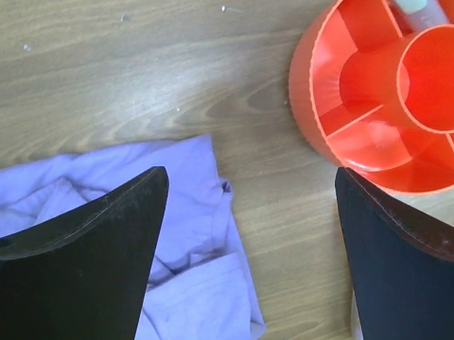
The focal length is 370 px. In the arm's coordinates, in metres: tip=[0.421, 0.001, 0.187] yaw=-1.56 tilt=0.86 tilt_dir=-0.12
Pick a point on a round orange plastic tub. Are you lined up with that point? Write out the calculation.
Round orange plastic tub: at (403, 107)
Where the gripper would land, going straight down: (229, 144)
Offset right in the image: about 0.091 m
Offset up in the image: about 0.029 m
Image right, in the arm's axes = (cos(yaw), sin(yaw)) = (cos(-1.56), sin(-1.56)) = (0.011, -1.000)
Image up, in the arm's axes = (-sin(yaw), cos(yaw)) = (1.000, 0.011)
Move = offset right * image right + offset up * image up = 0.091 * (0.011, -1.000) + 0.029 * (1.000, 0.011) = (0.030, -0.091) m
New position = tip + move = (0.421, 0.001) + (0.030, -0.091) = (0.451, -0.090) m
Length of the move = sqrt(0.030^2 + (-0.091)^2) = 0.096 m
Lined up (within 0.02 m)? 0.096 >= 0.02, so no
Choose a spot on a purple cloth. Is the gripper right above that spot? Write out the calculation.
Purple cloth: at (200, 305)
Where the gripper would land, going straight down: (229, 144)
Offset right in the image: about -0.024 m
Offset up in the image: about -0.117 m
Image right, in the arm's axes = (cos(yaw), sin(yaw)) = (cos(-1.56), sin(-1.56)) = (0.011, -1.000)
Image up, in the arm's axes = (-sin(yaw), cos(yaw)) = (1.000, 0.011)
Move = offset right * image right + offset up * image up = -0.024 * (0.011, -1.000) + (-0.117) * (1.000, 0.011) = (-0.117, 0.023) m
New position = tip + move = (0.421, 0.001) + (-0.117, 0.023) = (0.304, 0.024) m
Length of the move = sqrt((-0.117)^2 + 0.023^2) = 0.119 m
Lined up (within 0.02 m)? 0.119 >= 0.02, so no
